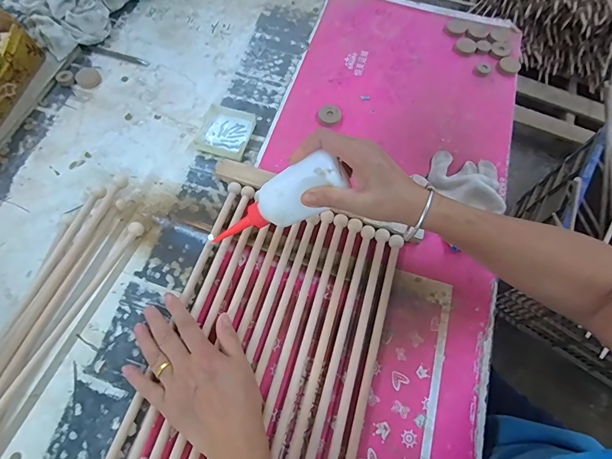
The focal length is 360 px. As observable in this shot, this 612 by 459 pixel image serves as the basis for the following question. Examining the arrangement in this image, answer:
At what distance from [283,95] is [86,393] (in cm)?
48.2

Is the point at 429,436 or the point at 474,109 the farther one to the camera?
the point at 474,109

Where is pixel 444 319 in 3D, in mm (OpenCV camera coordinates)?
(170, 111, 449)

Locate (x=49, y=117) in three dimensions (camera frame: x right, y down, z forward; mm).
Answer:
(-386, -168, 545)

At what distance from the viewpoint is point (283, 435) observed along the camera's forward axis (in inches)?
15.43

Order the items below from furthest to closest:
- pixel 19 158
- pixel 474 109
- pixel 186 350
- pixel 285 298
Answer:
pixel 474 109 → pixel 19 158 → pixel 285 298 → pixel 186 350

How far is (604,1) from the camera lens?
116.4cm

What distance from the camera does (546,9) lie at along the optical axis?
1.242 metres

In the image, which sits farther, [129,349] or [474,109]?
[474,109]

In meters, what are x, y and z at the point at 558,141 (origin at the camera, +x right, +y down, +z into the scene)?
(0.880, -0.307, 1.275)

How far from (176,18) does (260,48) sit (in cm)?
16.4

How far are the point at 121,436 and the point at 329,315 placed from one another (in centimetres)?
25.8

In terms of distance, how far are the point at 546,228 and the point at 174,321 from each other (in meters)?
0.412

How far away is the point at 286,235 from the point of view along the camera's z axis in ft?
1.585

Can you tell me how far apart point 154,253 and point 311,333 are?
22.5 centimetres

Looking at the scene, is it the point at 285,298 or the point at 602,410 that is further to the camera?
the point at 602,410

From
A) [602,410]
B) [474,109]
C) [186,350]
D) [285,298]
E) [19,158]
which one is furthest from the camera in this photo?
[602,410]

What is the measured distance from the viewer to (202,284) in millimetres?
455

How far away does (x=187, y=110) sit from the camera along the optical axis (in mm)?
563

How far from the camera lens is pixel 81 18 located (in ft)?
1.883

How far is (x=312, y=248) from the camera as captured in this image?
1.562 feet

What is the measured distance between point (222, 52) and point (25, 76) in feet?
0.971

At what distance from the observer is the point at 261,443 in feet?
1.121
